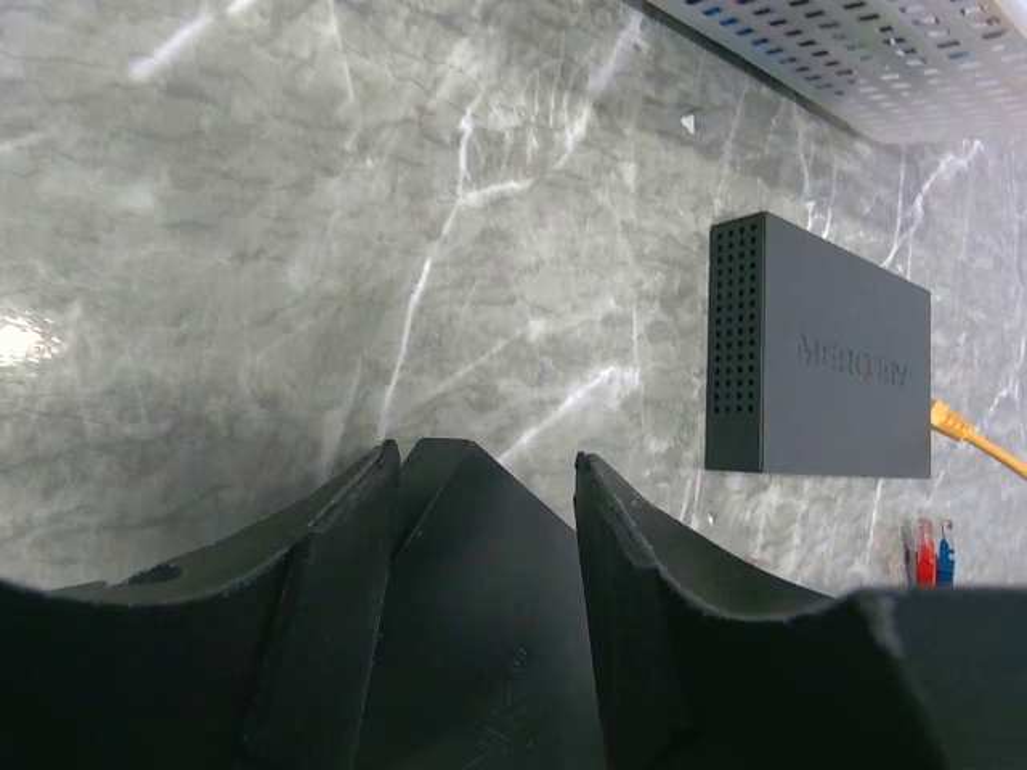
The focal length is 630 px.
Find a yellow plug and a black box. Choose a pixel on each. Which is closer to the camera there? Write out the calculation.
Yellow plug: pixel (950, 424), depth: about 33.4 cm
Black box: pixel (819, 364), depth: about 25.5 cm
Comparison: 25.5 < 33.4
Closer to the camera: black box
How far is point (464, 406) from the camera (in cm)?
18.1
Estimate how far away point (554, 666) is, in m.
0.164
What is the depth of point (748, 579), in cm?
7.6
